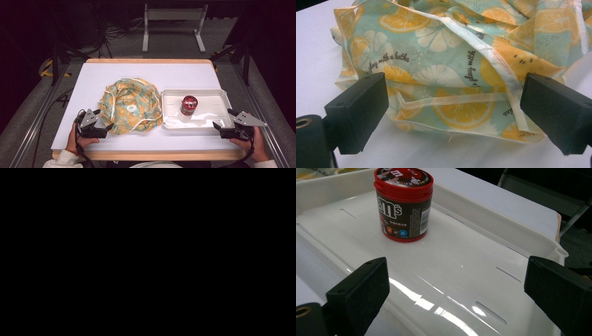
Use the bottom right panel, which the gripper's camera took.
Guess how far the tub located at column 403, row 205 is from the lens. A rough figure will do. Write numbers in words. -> sixteen centimetres
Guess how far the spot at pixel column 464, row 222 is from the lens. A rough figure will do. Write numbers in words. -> twenty-six centimetres
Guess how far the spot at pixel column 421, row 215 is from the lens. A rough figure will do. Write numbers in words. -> eighteen centimetres
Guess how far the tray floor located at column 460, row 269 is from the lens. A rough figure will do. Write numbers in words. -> nineteen centimetres
